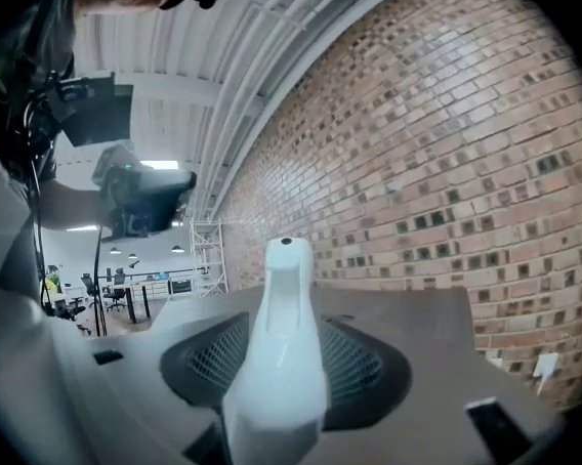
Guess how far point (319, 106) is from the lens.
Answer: ~87 centimeters
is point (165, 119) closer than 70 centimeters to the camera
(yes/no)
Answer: no
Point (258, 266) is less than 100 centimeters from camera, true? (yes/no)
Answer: no
